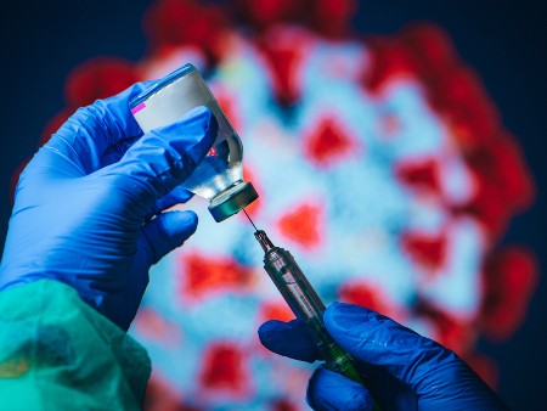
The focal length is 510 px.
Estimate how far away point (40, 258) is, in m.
0.175
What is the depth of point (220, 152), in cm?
22.4
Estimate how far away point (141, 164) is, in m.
0.192
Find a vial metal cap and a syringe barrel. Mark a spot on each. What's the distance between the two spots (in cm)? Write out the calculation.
Vial metal cap: at (232, 201), depth ≈ 20.0 cm
Syringe barrel: at (306, 309), depth ≈ 21.3 cm
Difference across the image ≈ 5.4 cm
Depth difference = 21.3 - 20.0 = 1.3 cm
Straight-line distance = √(difference across the image² + depth difference²) = √(5.4² + 1.3²) = 5.6 cm
